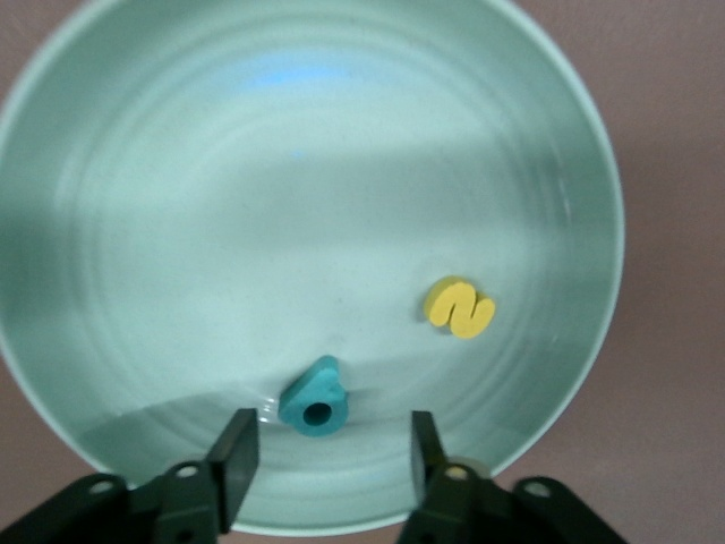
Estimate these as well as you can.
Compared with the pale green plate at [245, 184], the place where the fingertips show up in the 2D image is lower.
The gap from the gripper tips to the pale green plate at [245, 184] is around 10 centimetres.
